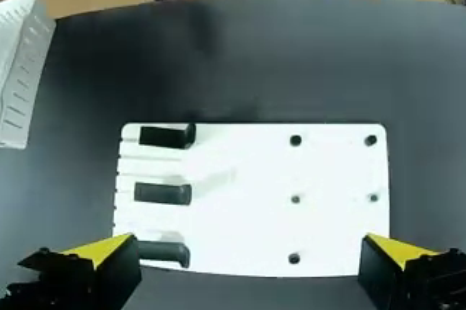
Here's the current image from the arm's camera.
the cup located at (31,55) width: No cup in this image.
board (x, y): (264,193)
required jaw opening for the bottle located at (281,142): Not in frame.
